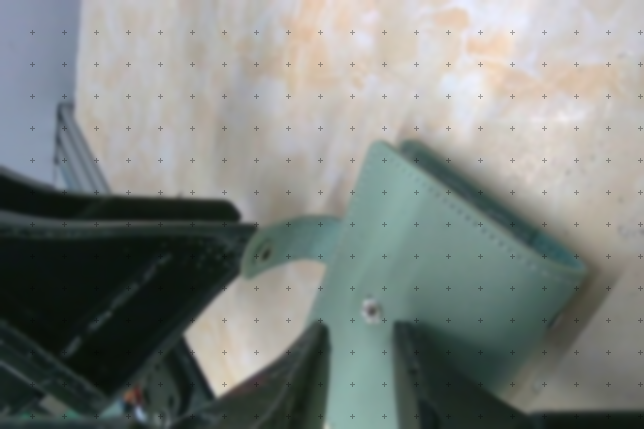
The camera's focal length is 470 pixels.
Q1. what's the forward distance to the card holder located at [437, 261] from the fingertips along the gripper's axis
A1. 9 millimetres more.

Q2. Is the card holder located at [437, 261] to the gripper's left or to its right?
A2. Looks like right.

